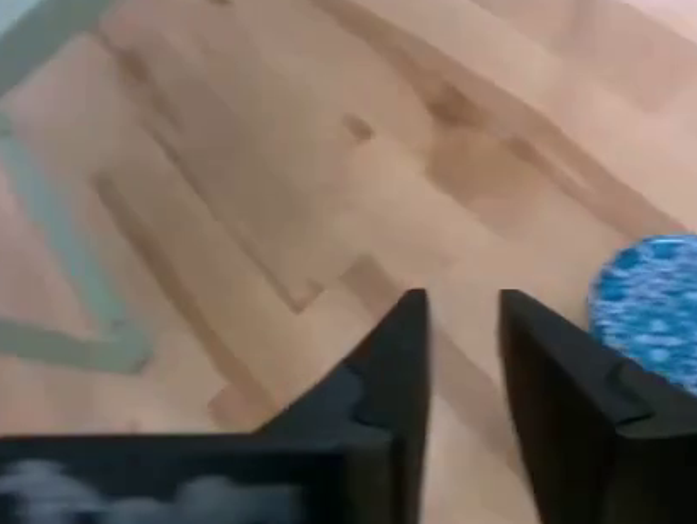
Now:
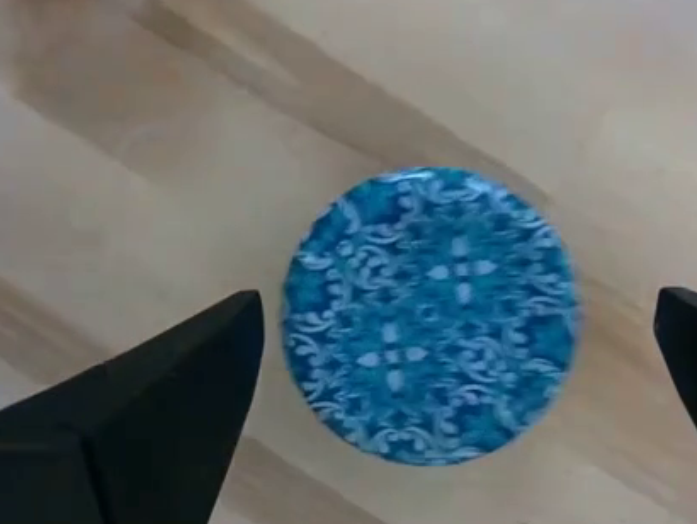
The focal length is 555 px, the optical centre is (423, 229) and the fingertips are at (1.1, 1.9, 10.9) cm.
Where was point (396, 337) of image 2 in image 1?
[661, 328]
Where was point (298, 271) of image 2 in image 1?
[605, 277]
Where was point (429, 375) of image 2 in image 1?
[681, 355]
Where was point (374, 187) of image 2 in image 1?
[660, 238]
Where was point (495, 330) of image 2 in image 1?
out of view
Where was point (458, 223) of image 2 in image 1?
out of view
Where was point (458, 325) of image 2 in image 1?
out of view
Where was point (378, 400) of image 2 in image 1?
[646, 363]
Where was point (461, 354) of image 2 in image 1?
out of view
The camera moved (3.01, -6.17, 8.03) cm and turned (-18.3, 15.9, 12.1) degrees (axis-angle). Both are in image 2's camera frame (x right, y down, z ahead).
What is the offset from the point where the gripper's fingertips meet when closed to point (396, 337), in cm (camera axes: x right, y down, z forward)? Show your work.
In image 1: (661, 328)
Lens distortion: small
Without the rotation = (661, 328) rotated by (18.3, -15.9, -12.1) degrees = (491, 116)
Disparity in y = 116 - 337 = -221 px
Pixels from centre = 116 - 229 = -113 px
Depth = (focal length · move down - pixels from centre · move ahead) / disparity = (555 · (-6.17) - (-113) · 8.03) / (-221) = (-3424.35 - (-907.39)) / (-221) = -2516.96 / (-221) = 11.4 cm
Right of the camera = (x - centre x) · depth / focal length = (396 - 423) · 11.4 / 555 = -0.6 cm
Down from the camera = (y - centre y) · depth / focal length = (337 - 229) · 11.4 / 555 = 2.2 cm
Offset = (right, down, depth) - fingertips = (-0.6, 2.2, 11.4) - (1.1, 1.9, 10.9) = (-1.7, 0.3, 0.5) cm
Between the fingers? yes
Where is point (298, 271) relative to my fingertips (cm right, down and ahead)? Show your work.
In image 1: (605, 277)
Lens distortion: small
Without the rotation = (605, 277) rotated by (18.3, -15.9, -12.1) degrees = (435, 77)
Disparity in y = 77 - 271 = -194 px
Pixels from centre = 77 - 229 = -152 px
Depth = (focal length · move down - pixels from centre · move ahead) / disparity = (555 · (-6.17) - (-152) · 8.03) / (-194) = (-3424.35 - (-1220.56)) / (-194) = -2203.79 / (-194) = 11.4 cm
Right of the camera = (x - centre x) · depth / focal length = (298 - 423) · 11.4 / 555 = -2.6 cm
Down from the camera = (y - centre y) · depth / focal length = (271 - 229) · 11.4 / 555 = 0.9 cm
Offset = (right, down, depth) - fingertips = (-2.6, 0.9, 11.4) - (1.1, 1.9, 10.9) = (-3.7, -1.0, 0.5) cm
Between the fingers? maybe
